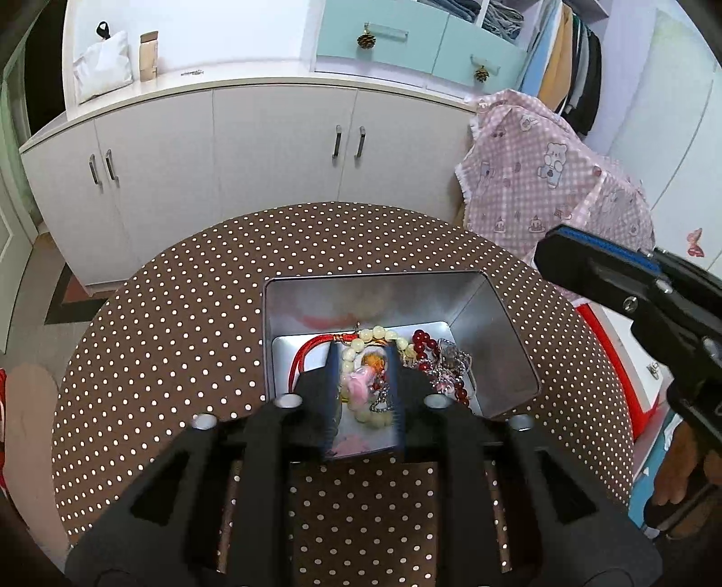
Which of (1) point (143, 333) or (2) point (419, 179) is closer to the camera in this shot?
(1) point (143, 333)

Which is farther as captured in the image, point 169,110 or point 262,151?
point 262,151

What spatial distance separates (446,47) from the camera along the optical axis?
0.613 m

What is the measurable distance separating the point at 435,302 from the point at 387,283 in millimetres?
48

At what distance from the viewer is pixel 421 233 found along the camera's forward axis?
11.72 inches

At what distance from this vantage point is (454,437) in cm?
6.1

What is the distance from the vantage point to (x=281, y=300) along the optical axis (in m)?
0.154

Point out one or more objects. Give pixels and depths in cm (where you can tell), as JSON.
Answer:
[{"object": "pink charm", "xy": [358, 384], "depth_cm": 16.8}, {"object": "red cord", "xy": [301, 356]}, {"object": "silver metal tin", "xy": [500, 342], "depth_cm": 15.9}, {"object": "pink bear-print cloth", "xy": [542, 171], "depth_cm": 62.1}, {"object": "round brown polka-dot table", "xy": [181, 342], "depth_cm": 16.7}]

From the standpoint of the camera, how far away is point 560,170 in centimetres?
56.4

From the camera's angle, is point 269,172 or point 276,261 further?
point 269,172

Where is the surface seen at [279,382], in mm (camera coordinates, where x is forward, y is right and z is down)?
(166, -53, 66)

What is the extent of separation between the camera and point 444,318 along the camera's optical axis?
0.211 metres

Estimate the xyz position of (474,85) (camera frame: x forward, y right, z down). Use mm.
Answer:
(727, 381, -657)

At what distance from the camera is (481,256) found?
296mm

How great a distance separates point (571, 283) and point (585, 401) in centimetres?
22.4

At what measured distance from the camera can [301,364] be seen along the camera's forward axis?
6.94 inches

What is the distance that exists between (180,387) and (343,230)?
0.670ft

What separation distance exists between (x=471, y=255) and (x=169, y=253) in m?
0.309
